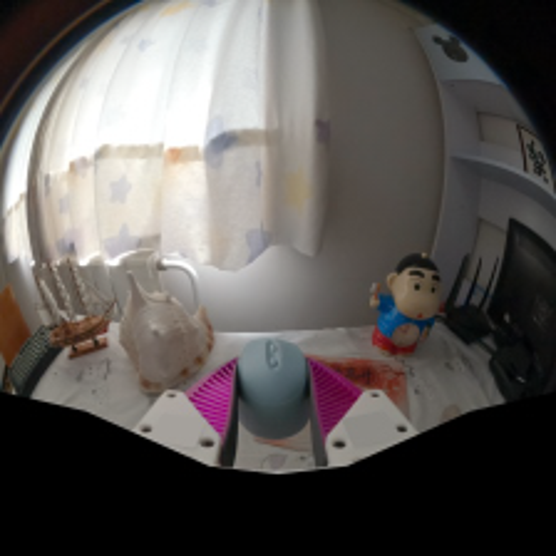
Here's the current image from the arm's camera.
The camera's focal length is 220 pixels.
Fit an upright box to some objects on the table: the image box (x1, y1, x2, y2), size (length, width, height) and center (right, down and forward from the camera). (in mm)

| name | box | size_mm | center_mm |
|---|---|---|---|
| large conch seashell | [119, 273, 213, 392] | [196, 108, 143] | [-188, 98, 342] |

